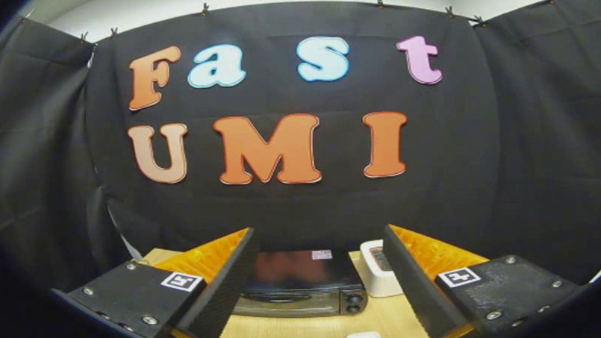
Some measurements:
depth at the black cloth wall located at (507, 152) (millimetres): 766
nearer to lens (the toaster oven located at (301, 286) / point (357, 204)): toaster oven located at (301, 286)
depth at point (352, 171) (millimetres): 894
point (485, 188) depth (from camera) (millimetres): 867
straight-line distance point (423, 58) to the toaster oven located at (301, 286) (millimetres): 994
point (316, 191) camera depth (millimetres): 916
